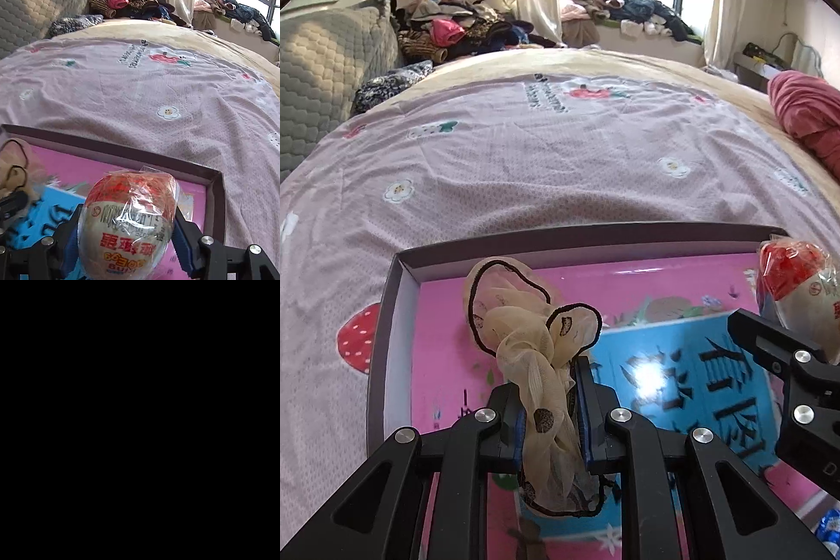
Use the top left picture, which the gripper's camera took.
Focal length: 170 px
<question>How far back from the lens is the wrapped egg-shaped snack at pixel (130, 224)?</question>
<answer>7.0 cm</answer>
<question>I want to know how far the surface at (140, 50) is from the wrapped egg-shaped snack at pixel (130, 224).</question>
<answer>49.9 cm</answer>
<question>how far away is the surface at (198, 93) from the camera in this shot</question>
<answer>30.5 cm</answer>
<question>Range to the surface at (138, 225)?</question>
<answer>7.1 cm</answer>
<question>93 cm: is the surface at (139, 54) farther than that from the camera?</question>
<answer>no</answer>
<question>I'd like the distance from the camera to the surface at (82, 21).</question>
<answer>80.8 cm</answer>
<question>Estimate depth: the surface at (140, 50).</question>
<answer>46.4 cm</answer>
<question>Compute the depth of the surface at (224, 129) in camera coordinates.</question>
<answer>24.6 cm</answer>
